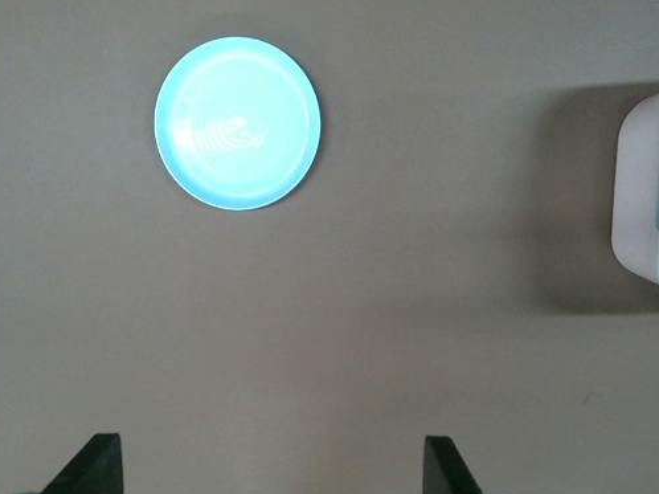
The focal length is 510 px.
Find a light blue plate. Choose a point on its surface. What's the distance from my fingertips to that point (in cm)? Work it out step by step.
Where the fingertips would meet: at (272, 464), depth ≈ 16.4 cm
Light blue plate: at (237, 122), depth ≈ 57.5 cm
Forward = object depth - fingertip depth = 57.5 - 16.4 = 41.1 cm
Right of the fingertips ≈ -6.5 cm
Down from the fingertips ≈ -22.8 cm
Total distance = sqrt(forward^2 + right^2 + down^2) = sqrt(41.1^2 + (-6.5)^2 + (-22.8)^2) = 47.4 cm
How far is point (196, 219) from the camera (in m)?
0.60
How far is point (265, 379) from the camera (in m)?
0.64
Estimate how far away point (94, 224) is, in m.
0.61
